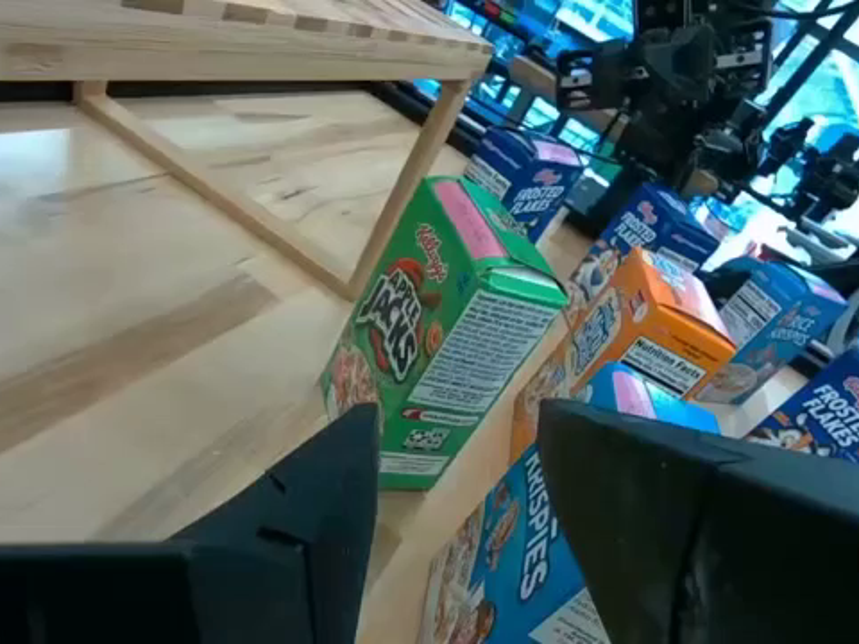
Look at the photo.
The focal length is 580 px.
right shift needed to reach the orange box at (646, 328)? Yes
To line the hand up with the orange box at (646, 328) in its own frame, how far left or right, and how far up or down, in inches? Right: 4.0 inches, down: 1.4 inches
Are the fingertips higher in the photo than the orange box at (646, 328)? No
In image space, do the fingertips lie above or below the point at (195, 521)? Above
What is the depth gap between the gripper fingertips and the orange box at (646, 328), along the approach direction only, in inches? About 6.0 inches
